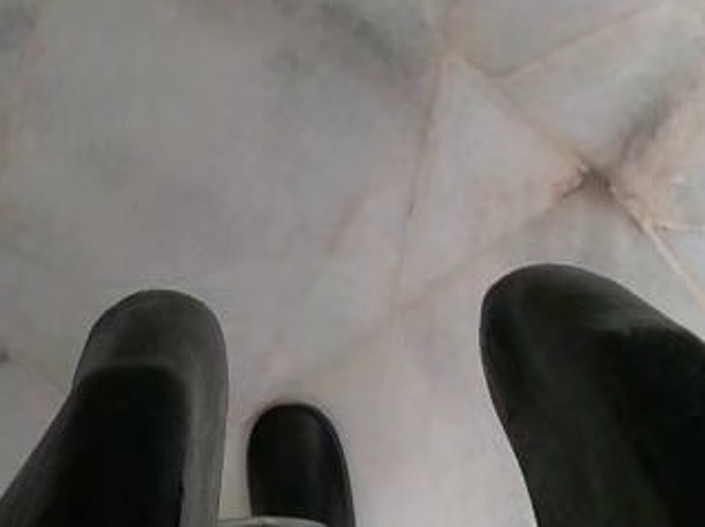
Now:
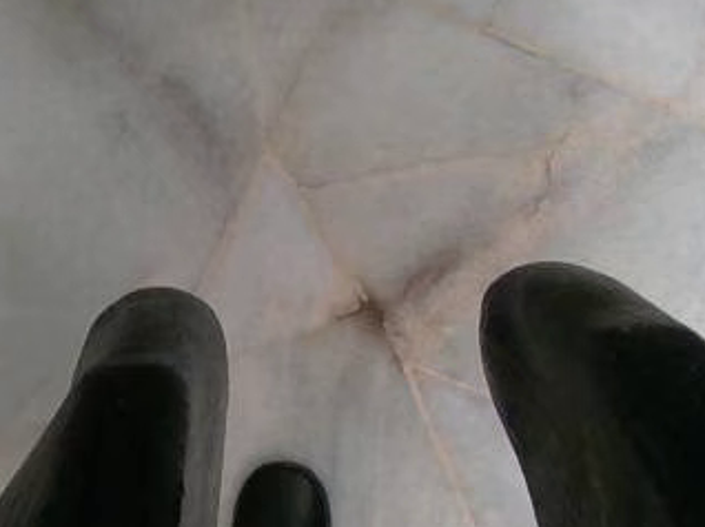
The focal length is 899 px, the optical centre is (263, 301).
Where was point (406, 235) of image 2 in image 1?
[610, 98]
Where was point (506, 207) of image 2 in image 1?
[702, 44]
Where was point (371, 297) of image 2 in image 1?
[591, 167]
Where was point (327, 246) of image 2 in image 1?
[533, 129]
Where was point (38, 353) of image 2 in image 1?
[266, 310]
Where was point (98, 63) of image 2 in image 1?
[251, 8]
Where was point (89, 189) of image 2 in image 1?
[275, 134]
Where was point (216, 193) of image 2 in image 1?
[406, 105]
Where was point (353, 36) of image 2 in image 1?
out of view
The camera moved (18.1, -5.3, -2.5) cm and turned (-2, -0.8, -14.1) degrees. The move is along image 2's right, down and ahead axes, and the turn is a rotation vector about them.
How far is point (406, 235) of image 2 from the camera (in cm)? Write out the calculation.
Match in image 1: (610, 98)
Lens distortion: small
Without the rotation = (610, 98) rotated by (2, 0.8, 14.1) degrees = (670, 158)
Disparity in x = 670 − 406 = 264 px
Pixels from centre = 670 − 263 = 407 px
Depth = (focal length × move right − pixels from centre × move ahead) / disparity = (899 × 18.1 − 407 × (-2.5)) / 264 = (16271.9 − (-1017.5)) / 264 = 17289.4 / 264 = 65.5 cm
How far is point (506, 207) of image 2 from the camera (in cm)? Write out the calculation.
Match in image 1: (702, 44)
Lens distortion: small
Without the rotation = (702, 44) rotated by (2, 0.8, 14.1) degrees = (776, 127)
Disparity in x = 776 − 506 = 270 px
Pixels from centre = 776 − 263 = 513 px
Depth = (focal length × move right − pixels from centre × move ahead) / disparity = (899 × 18.1 − 513 × (-2.5)) / 270 = (16271.9 − (-1282.5)) / 270 = 17554.4 / 270 = 65.0 cm
